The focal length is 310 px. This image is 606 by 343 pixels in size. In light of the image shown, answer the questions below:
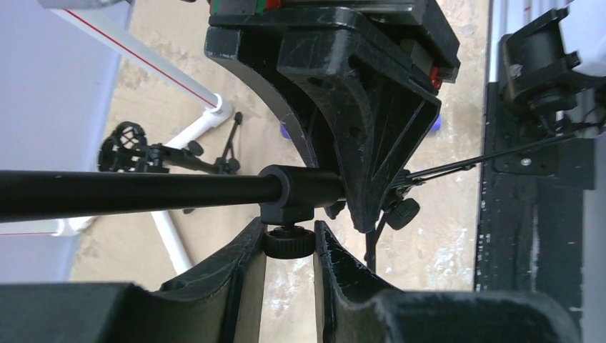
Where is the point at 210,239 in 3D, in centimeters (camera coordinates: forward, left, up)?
(52.0, 16.5, -11.0)

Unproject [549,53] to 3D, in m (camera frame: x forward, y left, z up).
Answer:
(0.293, -0.233, 0.116)

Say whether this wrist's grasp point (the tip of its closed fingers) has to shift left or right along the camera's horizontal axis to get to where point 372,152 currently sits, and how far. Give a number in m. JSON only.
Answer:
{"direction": "right", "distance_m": 0.037}

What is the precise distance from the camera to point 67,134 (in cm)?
59.5

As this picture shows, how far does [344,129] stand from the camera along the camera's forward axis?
0.12m

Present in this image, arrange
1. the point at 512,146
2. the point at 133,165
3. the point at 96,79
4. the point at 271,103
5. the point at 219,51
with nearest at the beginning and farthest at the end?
1. the point at 219,51
2. the point at 271,103
3. the point at 133,165
4. the point at 512,146
5. the point at 96,79

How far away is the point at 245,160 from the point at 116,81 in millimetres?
371

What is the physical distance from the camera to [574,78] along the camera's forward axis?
0.28 m

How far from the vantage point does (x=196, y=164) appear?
40.1cm

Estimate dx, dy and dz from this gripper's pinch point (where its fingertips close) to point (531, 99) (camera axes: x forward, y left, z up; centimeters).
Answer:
(17.1, -24.3, 10.2)

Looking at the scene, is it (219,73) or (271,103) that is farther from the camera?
(219,73)

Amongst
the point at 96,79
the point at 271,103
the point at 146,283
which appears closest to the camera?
the point at 271,103

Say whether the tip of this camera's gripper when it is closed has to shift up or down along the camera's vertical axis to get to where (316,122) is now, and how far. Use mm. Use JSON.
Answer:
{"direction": "up", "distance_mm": 47}

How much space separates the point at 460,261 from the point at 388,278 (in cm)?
9.9

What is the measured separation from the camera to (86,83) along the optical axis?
0.62 metres

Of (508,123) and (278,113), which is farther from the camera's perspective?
(508,123)

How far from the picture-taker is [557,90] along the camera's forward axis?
0.30 metres

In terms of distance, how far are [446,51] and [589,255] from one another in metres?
0.40

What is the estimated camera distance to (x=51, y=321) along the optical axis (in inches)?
1.20

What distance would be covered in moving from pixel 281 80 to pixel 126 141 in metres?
0.37

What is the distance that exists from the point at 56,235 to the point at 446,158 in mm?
679

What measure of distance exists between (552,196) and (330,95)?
424 mm

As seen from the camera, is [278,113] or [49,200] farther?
[278,113]

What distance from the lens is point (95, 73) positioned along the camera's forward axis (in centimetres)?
64.1

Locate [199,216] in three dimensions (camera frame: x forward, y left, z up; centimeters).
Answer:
(53.4, 19.0, -7.3)

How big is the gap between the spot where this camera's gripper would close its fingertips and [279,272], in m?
0.35

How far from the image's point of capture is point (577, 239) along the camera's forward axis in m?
0.37
